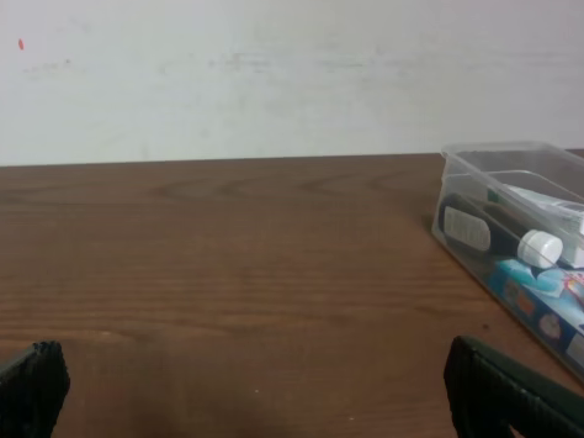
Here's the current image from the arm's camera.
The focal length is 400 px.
Is the container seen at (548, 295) left or right of the robot hand?
(a) left
(b) right
b
How far in the gripper's pointing direction does the container lie beyond the fingertips?
(a) 18.5 centimetres
(b) 10.2 centimetres
(c) 3.1 centimetres
(d) 5.6 centimetres
a
